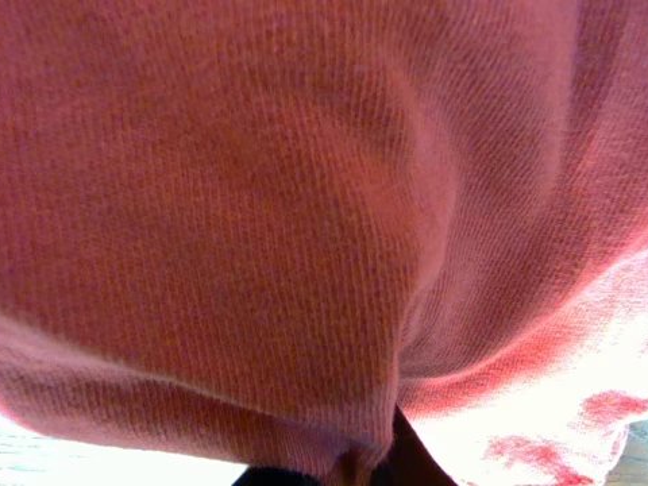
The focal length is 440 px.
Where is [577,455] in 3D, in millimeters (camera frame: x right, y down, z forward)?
(73, 61, 122)

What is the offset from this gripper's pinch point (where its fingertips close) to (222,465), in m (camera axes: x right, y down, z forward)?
(-0.028, 0.021, 0.014)

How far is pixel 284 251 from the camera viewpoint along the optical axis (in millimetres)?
62

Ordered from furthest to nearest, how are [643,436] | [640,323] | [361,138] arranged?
[643,436]
[640,323]
[361,138]

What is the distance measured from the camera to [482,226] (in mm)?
72

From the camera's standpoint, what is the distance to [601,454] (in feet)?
0.393

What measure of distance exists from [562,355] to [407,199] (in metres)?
0.064

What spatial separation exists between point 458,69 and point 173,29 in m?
0.035

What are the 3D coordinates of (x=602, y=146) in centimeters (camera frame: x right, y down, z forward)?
(4.3, -1.5, 6.5)

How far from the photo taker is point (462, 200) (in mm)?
69

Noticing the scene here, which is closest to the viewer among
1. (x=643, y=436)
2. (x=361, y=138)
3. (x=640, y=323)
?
(x=361, y=138)

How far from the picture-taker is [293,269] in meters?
0.063

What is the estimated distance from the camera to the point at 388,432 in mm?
68

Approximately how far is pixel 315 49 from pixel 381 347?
4.3 cm

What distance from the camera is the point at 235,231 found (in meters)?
0.061

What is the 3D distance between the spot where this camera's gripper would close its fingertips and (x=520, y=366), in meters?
0.043

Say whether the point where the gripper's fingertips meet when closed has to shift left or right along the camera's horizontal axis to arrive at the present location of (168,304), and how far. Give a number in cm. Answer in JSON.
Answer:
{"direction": "left", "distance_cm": 2.5}

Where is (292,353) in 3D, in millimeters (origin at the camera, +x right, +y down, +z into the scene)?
(-5, 17, 67)

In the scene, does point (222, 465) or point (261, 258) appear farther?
point (222, 465)

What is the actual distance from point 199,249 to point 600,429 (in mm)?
119

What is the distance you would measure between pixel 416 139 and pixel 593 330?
2.70 inches

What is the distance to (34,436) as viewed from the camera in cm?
9.6

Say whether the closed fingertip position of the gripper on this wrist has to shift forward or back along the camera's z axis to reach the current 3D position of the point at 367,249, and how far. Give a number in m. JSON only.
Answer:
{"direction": "back", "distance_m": 0.033}

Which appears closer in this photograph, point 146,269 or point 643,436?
point 146,269

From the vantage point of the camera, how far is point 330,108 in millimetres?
55

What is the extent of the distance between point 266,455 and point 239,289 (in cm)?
2.4
